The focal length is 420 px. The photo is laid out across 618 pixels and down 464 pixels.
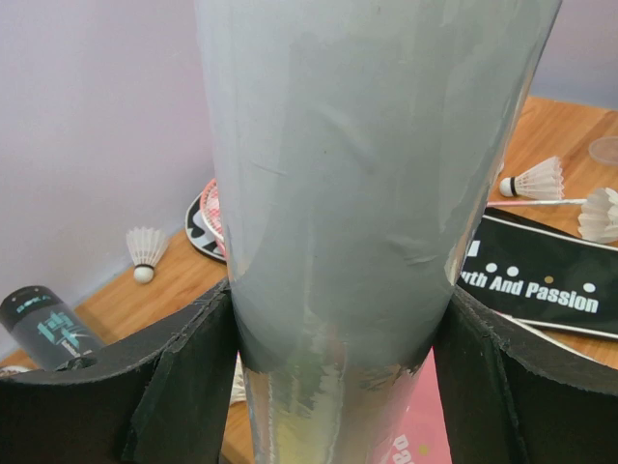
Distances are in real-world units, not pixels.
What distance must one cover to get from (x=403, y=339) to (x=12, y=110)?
618 mm

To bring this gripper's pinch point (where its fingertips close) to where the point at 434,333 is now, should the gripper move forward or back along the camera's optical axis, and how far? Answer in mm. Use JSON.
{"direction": "back", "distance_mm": 32}

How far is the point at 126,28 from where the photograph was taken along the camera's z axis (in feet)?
1.940

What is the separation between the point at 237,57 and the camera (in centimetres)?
6.7

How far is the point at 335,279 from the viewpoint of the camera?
0.282ft

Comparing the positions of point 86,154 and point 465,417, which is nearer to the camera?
point 465,417

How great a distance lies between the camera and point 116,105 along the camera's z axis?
2.023 feet

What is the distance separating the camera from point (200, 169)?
73.3cm

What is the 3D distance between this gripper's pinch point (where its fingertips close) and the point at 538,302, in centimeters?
35.9

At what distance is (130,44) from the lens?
0.603 meters

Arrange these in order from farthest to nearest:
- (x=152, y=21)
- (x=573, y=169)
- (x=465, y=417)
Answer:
(x=152, y=21)
(x=573, y=169)
(x=465, y=417)

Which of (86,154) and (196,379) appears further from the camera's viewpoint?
(86,154)

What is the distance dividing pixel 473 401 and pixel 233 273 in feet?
0.218

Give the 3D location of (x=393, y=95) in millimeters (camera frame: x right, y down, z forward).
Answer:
(13, -21, 63)

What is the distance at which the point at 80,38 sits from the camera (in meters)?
0.564

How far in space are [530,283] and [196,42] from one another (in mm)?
585

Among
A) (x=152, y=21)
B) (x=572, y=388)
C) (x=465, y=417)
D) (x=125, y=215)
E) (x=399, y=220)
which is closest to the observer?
(x=572, y=388)

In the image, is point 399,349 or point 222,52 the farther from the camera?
point 399,349

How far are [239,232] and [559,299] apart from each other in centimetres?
42.7

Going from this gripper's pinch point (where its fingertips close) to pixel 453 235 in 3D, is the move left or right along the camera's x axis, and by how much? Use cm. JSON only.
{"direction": "right", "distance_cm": 2.0}

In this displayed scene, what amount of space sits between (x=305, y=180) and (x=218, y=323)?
57 millimetres

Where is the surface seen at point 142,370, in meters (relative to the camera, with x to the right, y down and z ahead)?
(-0.028, 0.023, 0.072)

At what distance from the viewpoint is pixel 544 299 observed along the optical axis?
0.418m

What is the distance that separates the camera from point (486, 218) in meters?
0.527

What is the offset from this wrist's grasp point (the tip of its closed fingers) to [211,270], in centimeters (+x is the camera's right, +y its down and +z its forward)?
(-15.2, 3.7, 47.7)

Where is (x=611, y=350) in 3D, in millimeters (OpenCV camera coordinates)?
(293, 115, 377)
